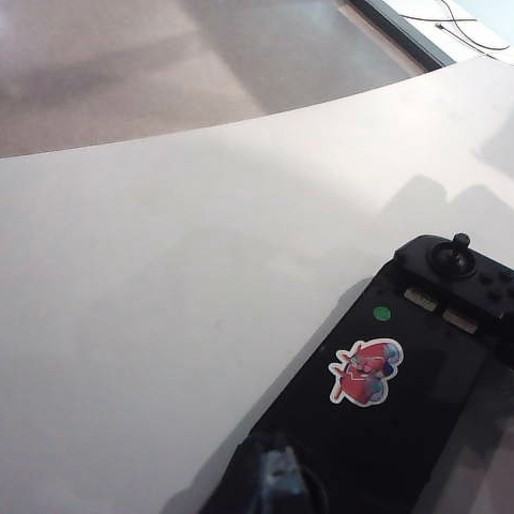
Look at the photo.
[INFO] the green light at (381, 313) camera depth: 28.3 centimeters
[INFO] sideways alignment to the red sticker at (364, 368): Right: 3.5 centimeters
[INFO] the red sticker at (364, 368) forward separation from the gripper tips along the gripper's pointing direction: 13.4 centimeters
[INFO] lateral move to align with the green light at (381, 313): Right: 4.7 centimeters
